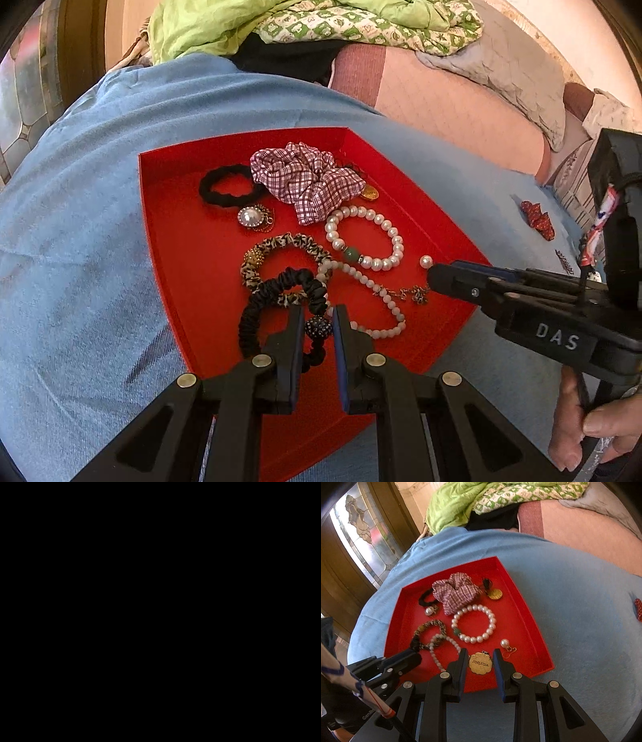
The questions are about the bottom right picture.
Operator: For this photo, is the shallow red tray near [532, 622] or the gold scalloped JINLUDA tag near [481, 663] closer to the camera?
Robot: The gold scalloped JINLUDA tag.
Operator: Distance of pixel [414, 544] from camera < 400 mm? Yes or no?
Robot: No.
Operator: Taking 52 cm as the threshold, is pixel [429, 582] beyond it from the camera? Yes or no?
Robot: No.
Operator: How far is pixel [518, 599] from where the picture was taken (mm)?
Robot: About 177 mm.
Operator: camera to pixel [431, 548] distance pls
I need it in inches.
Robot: About 15.8 in.
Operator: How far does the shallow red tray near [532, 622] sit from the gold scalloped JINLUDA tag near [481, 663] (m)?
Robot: About 0.083 m.
